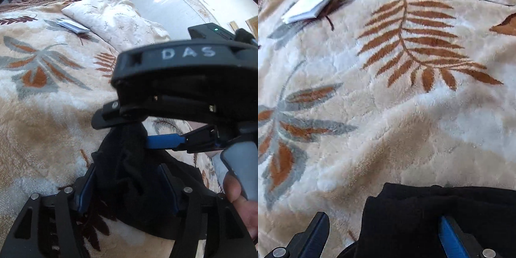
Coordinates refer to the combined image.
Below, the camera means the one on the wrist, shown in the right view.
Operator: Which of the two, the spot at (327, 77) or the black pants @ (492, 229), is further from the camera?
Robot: It would be the spot at (327, 77).
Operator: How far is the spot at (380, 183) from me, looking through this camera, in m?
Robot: The depth is 0.140 meters.
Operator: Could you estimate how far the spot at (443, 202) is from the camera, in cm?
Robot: The camera is 10.9 centimeters from the spot at (443, 202).
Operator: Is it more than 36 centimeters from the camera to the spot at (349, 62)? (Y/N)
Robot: N
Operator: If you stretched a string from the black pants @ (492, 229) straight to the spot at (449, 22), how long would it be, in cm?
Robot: Just about 20.4 centimeters.
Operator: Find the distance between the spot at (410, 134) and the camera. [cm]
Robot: That's 14.3 centimeters.
